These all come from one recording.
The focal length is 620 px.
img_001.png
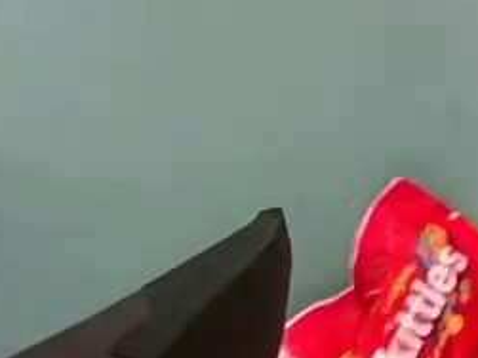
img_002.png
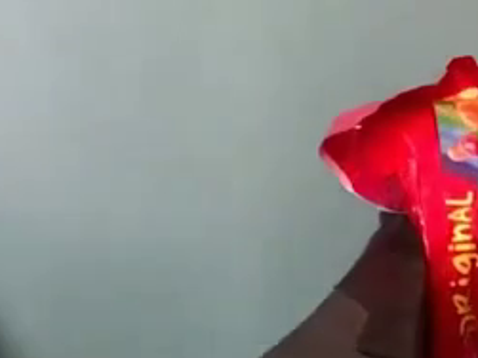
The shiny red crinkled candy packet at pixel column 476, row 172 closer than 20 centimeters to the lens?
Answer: Yes.
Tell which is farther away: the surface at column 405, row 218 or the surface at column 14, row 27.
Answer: The surface at column 14, row 27.
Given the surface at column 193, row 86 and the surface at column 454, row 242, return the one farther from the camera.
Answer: The surface at column 193, row 86.
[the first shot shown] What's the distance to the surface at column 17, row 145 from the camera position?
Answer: About 24.4 centimeters.
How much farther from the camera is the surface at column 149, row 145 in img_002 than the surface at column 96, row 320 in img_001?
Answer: 8.9 centimeters.
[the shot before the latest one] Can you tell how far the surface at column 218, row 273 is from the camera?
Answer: About 8.3 centimeters.
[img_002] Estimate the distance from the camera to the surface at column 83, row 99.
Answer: About 16.7 centimeters.
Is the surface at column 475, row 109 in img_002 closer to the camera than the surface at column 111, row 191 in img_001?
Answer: Yes.
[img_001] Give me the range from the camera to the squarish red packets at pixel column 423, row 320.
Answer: About 21.0 centimeters.
